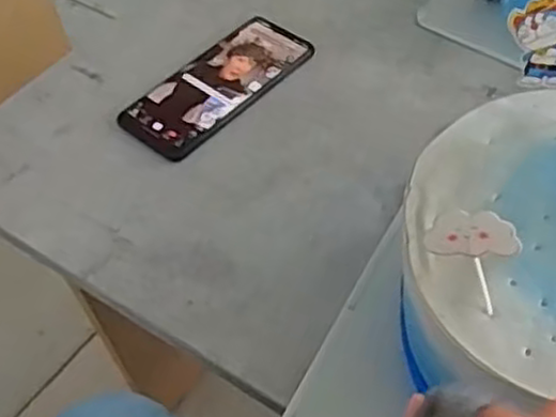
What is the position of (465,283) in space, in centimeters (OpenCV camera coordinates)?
(9.3, 3.6, 36.6)

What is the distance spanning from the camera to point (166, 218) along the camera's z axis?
0.549 meters

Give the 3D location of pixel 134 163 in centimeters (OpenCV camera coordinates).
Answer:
(-10.3, -3.6, 58.2)

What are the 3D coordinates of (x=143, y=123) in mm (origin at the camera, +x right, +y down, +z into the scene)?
(-99, -67, 597)

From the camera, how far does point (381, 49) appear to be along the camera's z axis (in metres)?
0.634

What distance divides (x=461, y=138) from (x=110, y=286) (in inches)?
9.72

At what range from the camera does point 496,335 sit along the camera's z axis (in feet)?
1.140

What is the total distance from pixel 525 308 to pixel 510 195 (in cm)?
6.8

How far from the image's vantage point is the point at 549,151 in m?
0.407

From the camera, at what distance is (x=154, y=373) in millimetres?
870

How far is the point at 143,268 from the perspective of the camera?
0.525 metres

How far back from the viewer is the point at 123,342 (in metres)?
0.819

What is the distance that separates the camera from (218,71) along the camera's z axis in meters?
0.624

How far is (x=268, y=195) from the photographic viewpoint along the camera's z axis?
55.2 cm

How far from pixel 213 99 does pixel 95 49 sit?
13.1 cm
